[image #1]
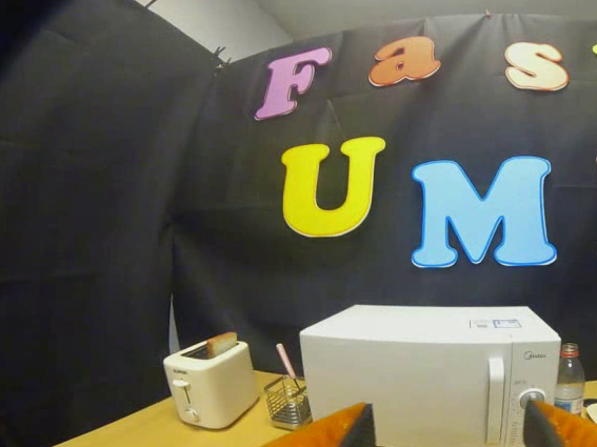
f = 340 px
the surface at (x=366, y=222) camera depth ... 88.1cm
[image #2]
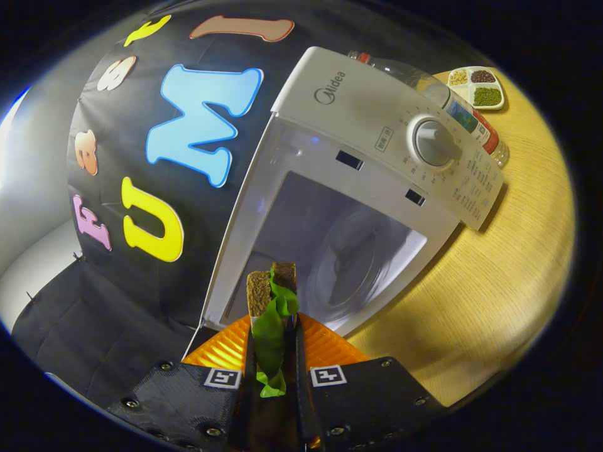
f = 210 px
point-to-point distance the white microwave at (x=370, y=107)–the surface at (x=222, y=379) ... 17.5cm
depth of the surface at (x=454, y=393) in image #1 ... 39.2cm
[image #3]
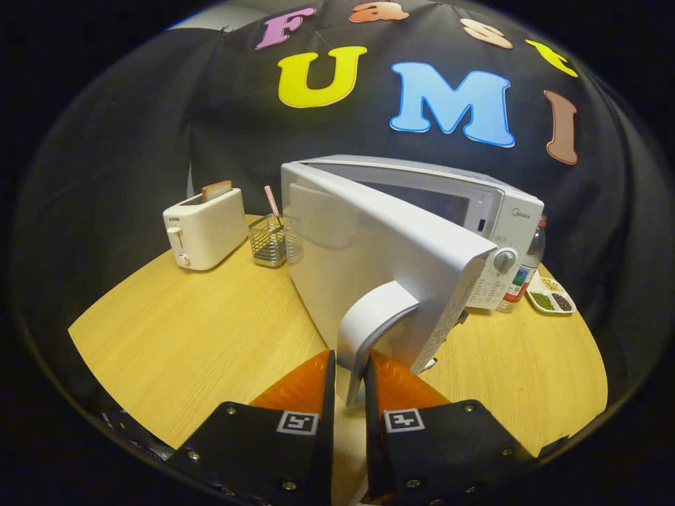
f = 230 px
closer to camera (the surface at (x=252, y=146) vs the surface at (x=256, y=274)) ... the surface at (x=256, y=274)
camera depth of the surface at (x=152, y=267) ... 49.2cm
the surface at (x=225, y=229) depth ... 50.8cm
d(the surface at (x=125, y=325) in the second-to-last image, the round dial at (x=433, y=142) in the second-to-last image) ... 117.9cm
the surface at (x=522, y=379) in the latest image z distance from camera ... 20.2cm
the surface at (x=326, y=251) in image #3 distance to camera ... 21.4cm
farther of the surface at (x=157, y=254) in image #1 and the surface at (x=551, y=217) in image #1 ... the surface at (x=157, y=254) in image #1
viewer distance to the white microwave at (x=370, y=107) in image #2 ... 10.3cm
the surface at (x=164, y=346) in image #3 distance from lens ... 28.0cm
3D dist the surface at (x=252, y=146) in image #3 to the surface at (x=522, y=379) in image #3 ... 99.2cm
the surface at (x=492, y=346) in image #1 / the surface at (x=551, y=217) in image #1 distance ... 47.5cm
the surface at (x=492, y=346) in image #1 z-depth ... 37.2cm
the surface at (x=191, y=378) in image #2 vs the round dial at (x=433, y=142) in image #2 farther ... the round dial at (x=433, y=142) in image #2
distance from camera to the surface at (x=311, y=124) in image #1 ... 104.3cm
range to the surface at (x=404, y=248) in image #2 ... 22.1cm
